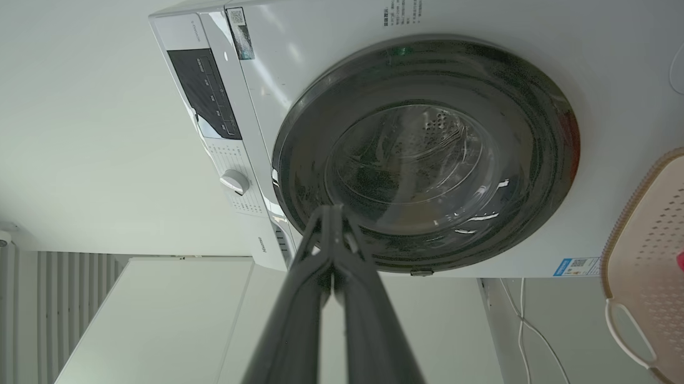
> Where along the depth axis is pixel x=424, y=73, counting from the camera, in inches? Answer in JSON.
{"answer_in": 15.6}
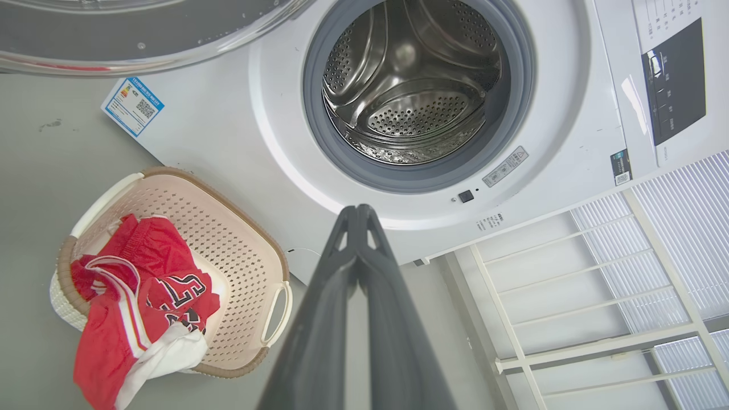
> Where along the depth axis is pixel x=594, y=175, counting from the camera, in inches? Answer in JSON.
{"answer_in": 17.7}
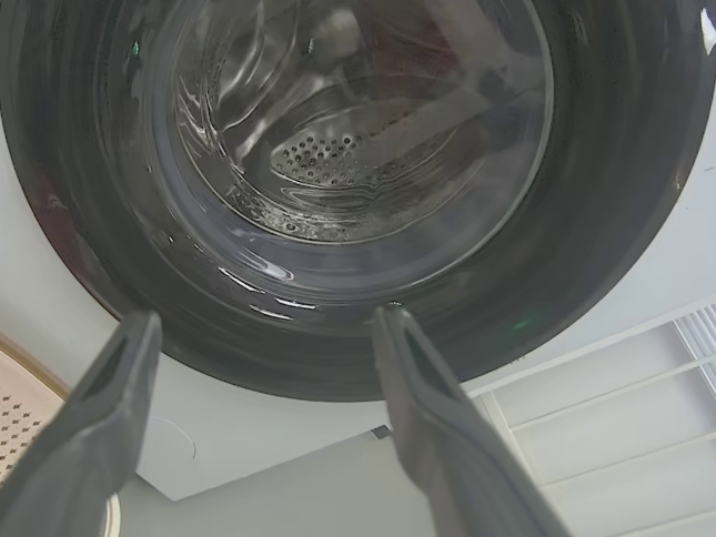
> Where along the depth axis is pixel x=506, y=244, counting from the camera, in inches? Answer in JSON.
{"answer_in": 18.4}
